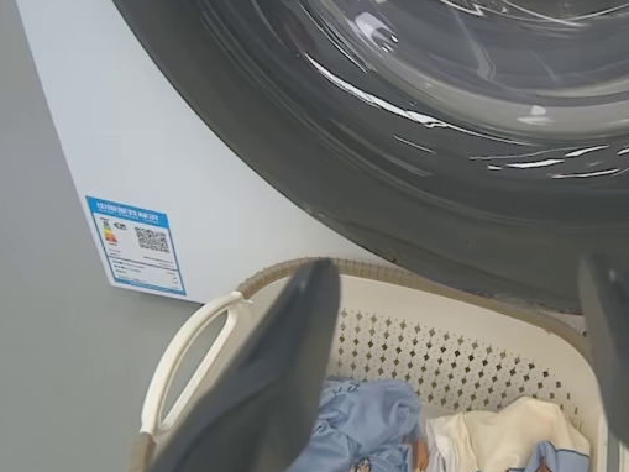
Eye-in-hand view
From the camera, how far is the spot at pixel [225, 185]? I need it in centimetres.

47.4cm

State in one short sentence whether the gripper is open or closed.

The gripper is open, with its two dark fingers spread apart.

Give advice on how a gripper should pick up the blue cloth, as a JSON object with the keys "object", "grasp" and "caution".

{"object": "blue cloth", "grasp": "Lower the open fingers over a raised fold, pinch it firmly and lift slowly.", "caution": "Avoid catching the basket rim or dragging out the neighbouring cream cloth."}

At what distance from the camera does the spot at pixel [362, 319] appear? I need it in centimetres.

50.6cm

From the camera's point of view, which is nearer: the spot at pixel [8, 197] or the washing machine near [52, 75]?

The washing machine near [52, 75]

Tell me the distance between the camera and the spot at pixel [80, 349]. I need it in centimetres.

59.5cm

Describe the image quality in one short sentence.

The image is fairly well lit but somewhat soft, with the fine print unreadable and the gripper fingers blurry.

